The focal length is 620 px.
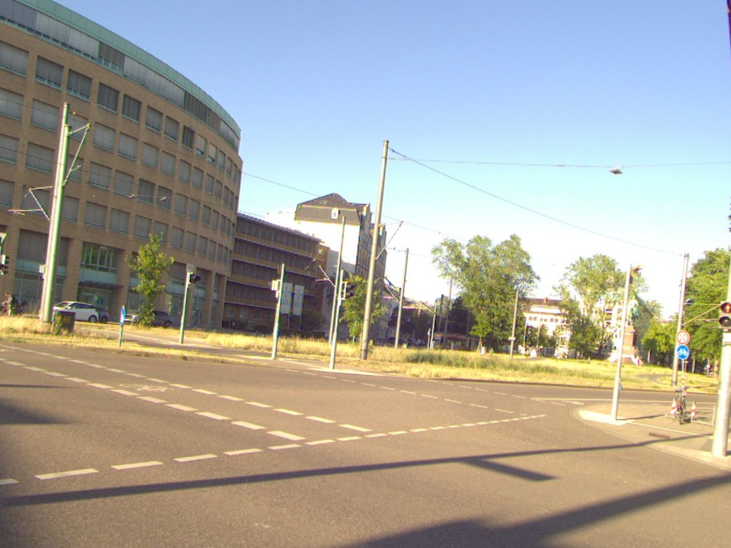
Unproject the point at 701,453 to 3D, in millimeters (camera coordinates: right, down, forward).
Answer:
(7047, 3621, 12542)

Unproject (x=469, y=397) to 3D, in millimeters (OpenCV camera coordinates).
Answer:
(3217, 3694, 18920)

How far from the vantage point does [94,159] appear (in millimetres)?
58707

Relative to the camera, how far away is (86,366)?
13.8 meters

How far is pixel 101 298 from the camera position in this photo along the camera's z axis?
198 ft

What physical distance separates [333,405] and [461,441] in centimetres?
334

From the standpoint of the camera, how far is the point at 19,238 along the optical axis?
53.9 metres

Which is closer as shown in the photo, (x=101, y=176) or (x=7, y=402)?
(x=7, y=402)

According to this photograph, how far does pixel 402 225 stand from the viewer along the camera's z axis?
1262 inches

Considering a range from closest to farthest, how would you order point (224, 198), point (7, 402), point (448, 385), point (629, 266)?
point (7, 402) < point (629, 266) < point (448, 385) < point (224, 198)

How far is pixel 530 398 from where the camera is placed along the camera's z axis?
72.7 feet

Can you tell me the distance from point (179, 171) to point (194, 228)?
254 inches

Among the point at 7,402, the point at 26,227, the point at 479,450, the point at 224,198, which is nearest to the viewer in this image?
the point at 7,402

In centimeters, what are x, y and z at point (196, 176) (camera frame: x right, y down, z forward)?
(-1898, -1041, 7209)

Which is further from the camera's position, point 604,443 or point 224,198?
point 224,198

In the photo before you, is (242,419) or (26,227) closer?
(242,419)

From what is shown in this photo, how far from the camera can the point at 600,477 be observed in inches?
327

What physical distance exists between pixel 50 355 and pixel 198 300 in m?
61.7

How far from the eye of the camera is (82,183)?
57.6 m

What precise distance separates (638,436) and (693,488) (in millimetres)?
6327

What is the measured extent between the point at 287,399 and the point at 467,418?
13.1 feet

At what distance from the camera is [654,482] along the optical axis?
841 centimetres

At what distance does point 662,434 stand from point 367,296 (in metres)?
19.4
